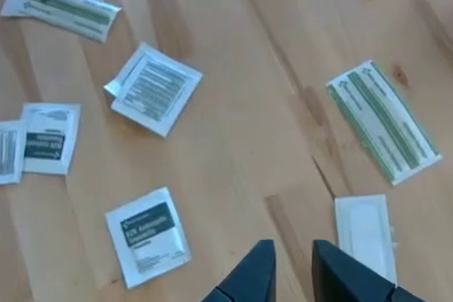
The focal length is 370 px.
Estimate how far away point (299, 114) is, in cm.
27.1
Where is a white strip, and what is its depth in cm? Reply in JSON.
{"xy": [362, 217], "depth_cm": 25.1}
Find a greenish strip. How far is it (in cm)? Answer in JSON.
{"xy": [388, 122], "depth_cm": 26.2}
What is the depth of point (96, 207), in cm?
27.0
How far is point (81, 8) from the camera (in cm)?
30.9
